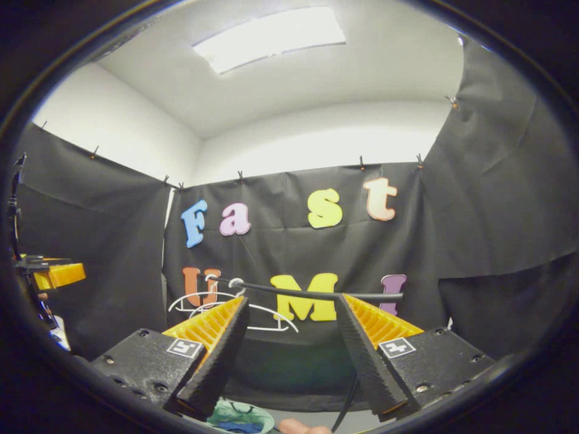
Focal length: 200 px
Tell me whether point (x=241, y=211) is closer to the camera than point (x=292, y=281).
no
Point (x=333, y=289) vs point (x=400, y=340): how much deeper into the scene is the first?
around 0.645 meters
Which one is less deep in the scene, point (x=226, y=199) or point (x=278, y=327)?
point (x=278, y=327)
I'm checking: point (x=184, y=281) further than 2 meters from the camera?
no
